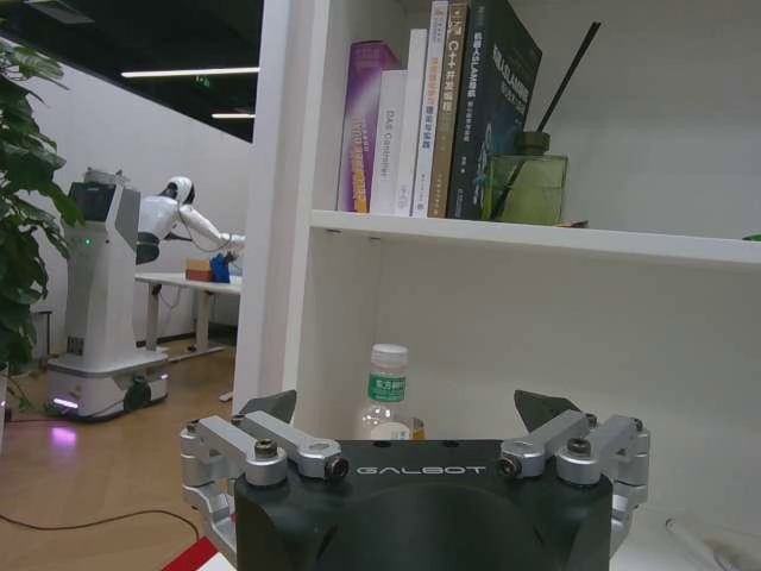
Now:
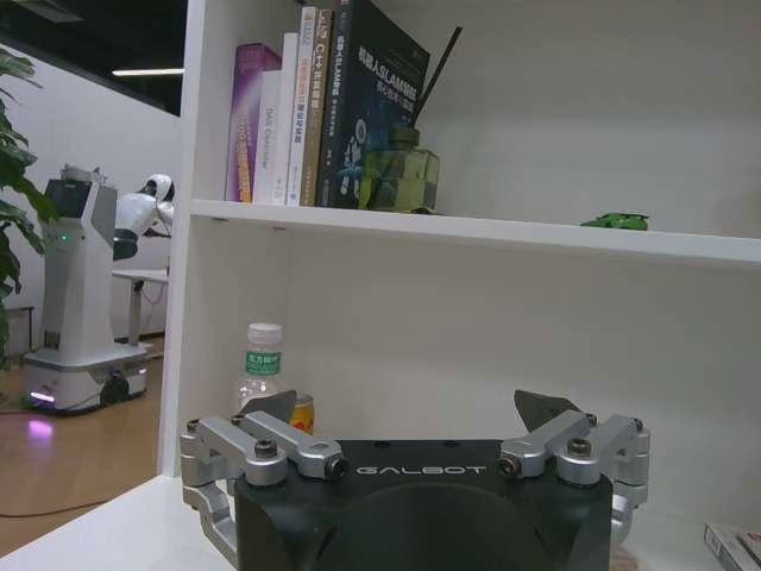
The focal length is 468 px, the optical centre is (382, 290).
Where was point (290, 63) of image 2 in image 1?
[418, 62]
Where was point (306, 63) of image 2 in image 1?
[436, 62]
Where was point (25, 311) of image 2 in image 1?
[43, 315]
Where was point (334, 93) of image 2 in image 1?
[470, 94]
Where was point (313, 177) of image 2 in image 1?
[444, 186]
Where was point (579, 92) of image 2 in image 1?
[714, 93]
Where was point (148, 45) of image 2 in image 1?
[158, 46]
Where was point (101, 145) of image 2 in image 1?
[117, 147]
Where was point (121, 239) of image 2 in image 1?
[144, 243]
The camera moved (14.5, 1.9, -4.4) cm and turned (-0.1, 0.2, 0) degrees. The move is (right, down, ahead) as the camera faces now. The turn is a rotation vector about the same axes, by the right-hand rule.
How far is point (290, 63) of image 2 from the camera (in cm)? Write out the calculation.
Match in image 1: (418, 62)
Lens distortion: small
Without the rotation = (418, 62) rotated by (0.1, -0.2, 0) degrees = (416, 61)
Parallax in x = 416 - 290 = 126 px
Pixels from centre = 416 - 382 = 34 px
Depth = (focal length · move right - pixels from centre · move ahead) / parallax = (468 · 14.5 - 34 · (-4.4)) / 126 = (6786 - (-149.6)) / 126 = 6935.6 / 126 = 55.0 cm
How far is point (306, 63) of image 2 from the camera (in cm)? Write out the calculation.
Match in image 1: (436, 62)
Lens distortion: small
Without the rotation = (436, 62) rotated by (0.1, -0.2, 0) degrees = (434, 61)
Parallax in x = 434 - 306 = 128 px
Pixels from centre = 434 - 382 = 52 px
Depth = (focal length · move right - pixels from centre · move ahead) / parallax = (468 · 14.5 - 52 · (-4.4)) / 128 = (6786 - (-228.8)) / 128 = 7014.8 / 128 = 54.8 cm
